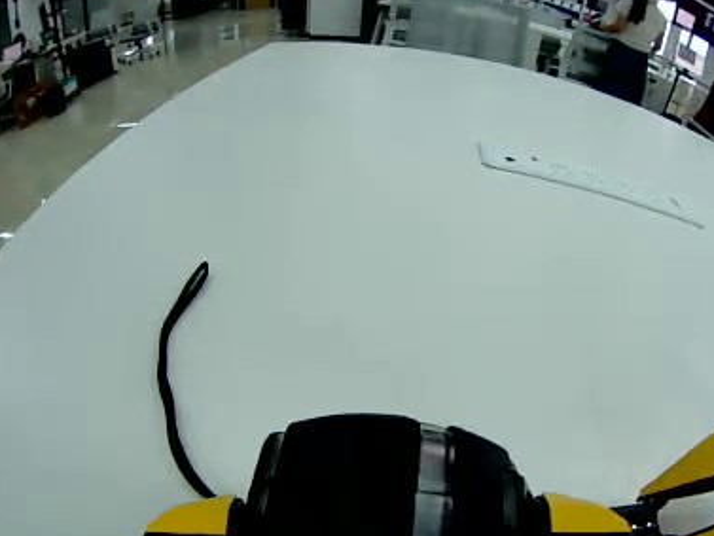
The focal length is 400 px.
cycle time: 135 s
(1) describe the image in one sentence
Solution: A wide-angle view over a white table in a lab or office-like room, with black and yellow gripper parts at the bottom edge, a black cord on the left and a flat white strip on the right.
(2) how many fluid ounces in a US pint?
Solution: 16 fl oz
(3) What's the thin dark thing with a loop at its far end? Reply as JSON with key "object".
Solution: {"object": "black cord or strap"}
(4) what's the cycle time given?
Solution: The cycle time is 135 s.
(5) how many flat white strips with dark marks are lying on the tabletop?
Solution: Just one
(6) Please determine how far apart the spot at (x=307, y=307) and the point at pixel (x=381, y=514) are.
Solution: 16.1 centimetres.
